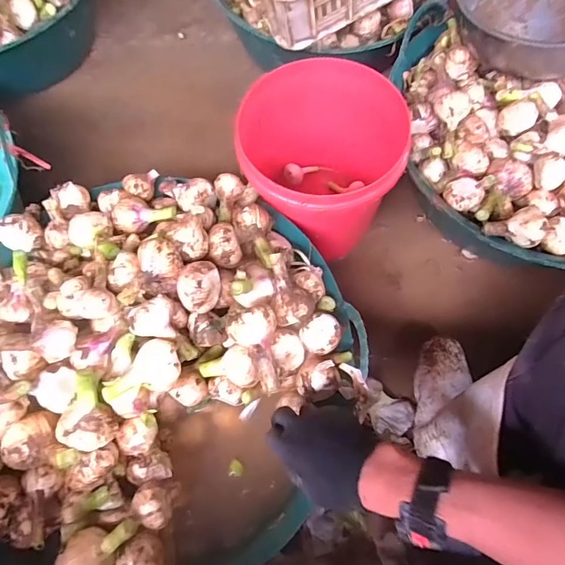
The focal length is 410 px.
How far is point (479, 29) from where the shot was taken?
589mm

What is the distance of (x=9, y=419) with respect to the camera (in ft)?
1.394

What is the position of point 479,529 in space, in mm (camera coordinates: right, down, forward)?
(144, 181, 299)

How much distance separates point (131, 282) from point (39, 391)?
146mm

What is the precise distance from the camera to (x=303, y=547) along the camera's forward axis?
1.760 ft

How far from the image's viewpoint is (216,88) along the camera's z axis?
92.5 centimetres

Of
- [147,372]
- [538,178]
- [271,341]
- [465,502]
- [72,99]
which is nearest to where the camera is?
[465,502]

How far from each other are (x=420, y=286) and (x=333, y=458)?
0.457 meters

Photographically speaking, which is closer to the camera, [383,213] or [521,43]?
[521,43]

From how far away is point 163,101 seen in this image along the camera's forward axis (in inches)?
36.50

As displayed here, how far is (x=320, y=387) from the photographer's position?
480 millimetres

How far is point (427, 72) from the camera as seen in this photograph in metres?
0.681

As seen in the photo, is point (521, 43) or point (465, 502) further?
point (521, 43)

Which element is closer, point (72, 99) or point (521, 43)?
point (521, 43)

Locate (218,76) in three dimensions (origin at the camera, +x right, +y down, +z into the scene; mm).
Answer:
(-144, -468, 929)

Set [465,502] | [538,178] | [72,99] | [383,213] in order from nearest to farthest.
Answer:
1. [465,502]
2. [538,178]
3. [383,213]
4. [72,99]

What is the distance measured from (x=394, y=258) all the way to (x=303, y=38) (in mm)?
405

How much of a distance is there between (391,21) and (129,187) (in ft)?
1.829

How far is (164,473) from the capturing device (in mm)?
459

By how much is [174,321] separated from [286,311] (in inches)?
5.53

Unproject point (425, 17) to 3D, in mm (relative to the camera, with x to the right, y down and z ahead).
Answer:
(250, -461, 713)

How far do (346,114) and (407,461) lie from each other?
1.812 ft

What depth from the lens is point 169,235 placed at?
1.635 feet
